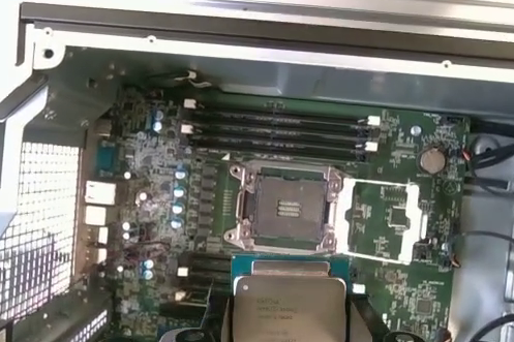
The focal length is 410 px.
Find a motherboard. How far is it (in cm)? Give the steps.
Position in the image: (228, 174)
Opposite edges: (120, 210), (451, 236)
Size in pixels = sqrt((451 - 120)^2 + (236 - 210)^2) = 332 px
True size ≈ 27.8 cm
Distance from the camera = focal length * true size / size in pixels = 410 * 27.8 / 332 = 34.3 cm
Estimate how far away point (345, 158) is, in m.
0.335
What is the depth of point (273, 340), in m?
0.157
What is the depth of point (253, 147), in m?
0.339
